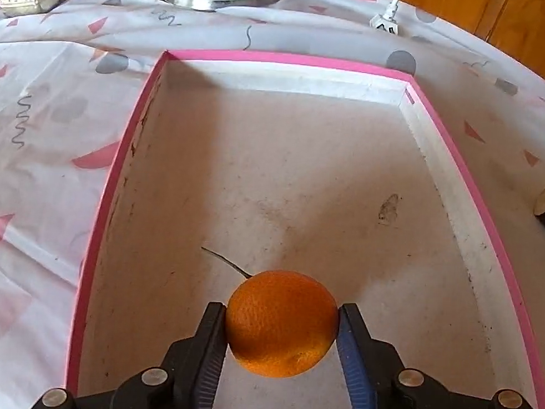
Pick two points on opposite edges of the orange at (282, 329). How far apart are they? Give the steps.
Physical size ~ 3.8 cm
Edges: (282, 270), (282, 378)
Apparent size = 378 - 270 = 108 px
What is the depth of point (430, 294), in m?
0.160
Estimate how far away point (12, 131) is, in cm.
19.2
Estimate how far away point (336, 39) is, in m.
0.281
